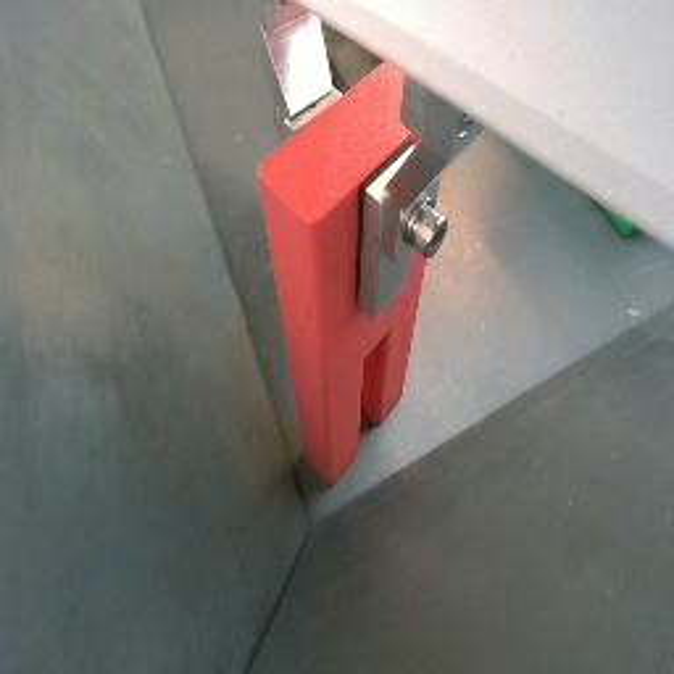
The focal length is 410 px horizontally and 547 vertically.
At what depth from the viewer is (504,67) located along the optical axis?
0.06 meters

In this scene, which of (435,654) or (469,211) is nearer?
(435,654)

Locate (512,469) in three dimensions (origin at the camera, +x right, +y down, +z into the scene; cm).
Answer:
(8.6, 4.7, 19.1)

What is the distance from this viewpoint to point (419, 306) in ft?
0.91

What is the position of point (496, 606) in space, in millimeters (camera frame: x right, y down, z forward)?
(56, 68, 137)

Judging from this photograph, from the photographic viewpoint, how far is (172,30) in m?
0.40

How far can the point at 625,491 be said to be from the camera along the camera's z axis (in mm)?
158

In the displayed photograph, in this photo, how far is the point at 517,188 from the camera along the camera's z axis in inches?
12.70

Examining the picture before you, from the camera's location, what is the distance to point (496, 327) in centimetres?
27.2

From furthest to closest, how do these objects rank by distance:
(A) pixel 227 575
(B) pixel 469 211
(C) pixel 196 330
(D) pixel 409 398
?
(B) pixel 469 211, (D) pixel 409 398, (C) pixel 196 330, (A) pixel 227 575

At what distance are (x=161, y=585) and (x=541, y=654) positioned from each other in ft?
0.41

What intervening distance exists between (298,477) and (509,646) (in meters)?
0.13

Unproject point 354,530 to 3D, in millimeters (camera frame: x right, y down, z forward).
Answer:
(12, 70, 198)

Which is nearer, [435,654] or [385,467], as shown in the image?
[435,654]

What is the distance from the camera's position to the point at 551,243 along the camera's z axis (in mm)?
301

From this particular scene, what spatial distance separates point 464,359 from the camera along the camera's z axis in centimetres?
26.2

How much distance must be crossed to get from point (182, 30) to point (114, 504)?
0.38m

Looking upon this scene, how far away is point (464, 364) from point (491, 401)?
0.02 meters

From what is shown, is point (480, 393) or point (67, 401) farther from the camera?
point (480, 393)

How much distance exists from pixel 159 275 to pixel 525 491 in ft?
0.66

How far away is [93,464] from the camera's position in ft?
0.50

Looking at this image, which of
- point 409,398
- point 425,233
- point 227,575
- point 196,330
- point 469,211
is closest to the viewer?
point 425,233

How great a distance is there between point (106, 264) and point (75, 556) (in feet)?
0.36
